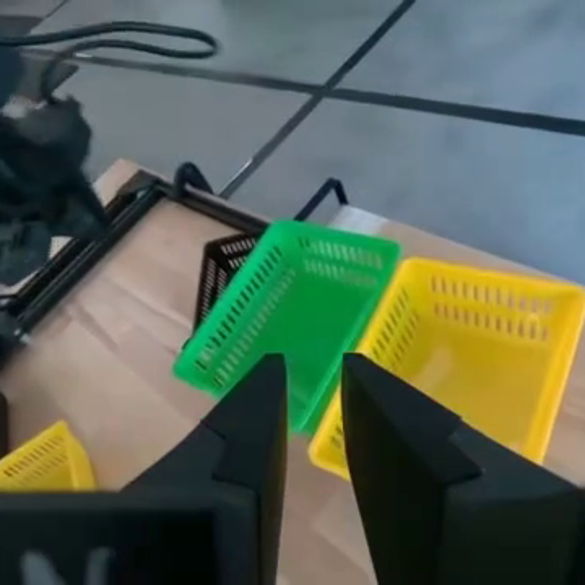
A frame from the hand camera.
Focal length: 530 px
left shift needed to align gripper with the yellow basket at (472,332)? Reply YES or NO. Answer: NO
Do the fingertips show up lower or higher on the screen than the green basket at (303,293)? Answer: lower
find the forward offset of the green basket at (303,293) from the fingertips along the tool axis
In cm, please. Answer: 31.4 cm
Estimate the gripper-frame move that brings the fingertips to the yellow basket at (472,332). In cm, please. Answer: right by 14.0 cm; down by 10.5 cm; forward by 25.0 cm
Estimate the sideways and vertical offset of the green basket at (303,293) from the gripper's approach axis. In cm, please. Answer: right by 2.3 cm; down by 9.9 cm
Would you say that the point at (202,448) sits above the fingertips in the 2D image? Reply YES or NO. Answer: NO
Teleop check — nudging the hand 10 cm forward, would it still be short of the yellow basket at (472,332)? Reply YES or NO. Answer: YES
